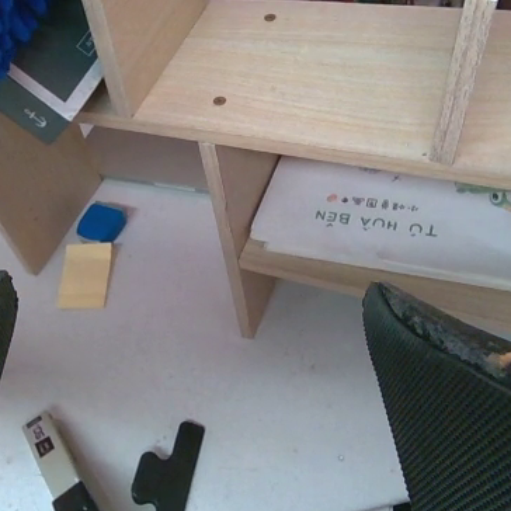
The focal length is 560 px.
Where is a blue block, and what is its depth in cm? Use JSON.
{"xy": [100, 222], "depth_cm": 61.6}
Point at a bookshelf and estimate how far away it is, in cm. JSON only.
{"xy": [337, 65], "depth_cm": 34.3}
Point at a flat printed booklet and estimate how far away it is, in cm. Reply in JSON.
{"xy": [449, 226], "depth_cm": 38.2}
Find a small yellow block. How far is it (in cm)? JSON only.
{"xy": [84, 275], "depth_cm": 58.4}
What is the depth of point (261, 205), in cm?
42.9
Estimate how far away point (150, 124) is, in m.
0.34
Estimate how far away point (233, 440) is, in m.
0.45
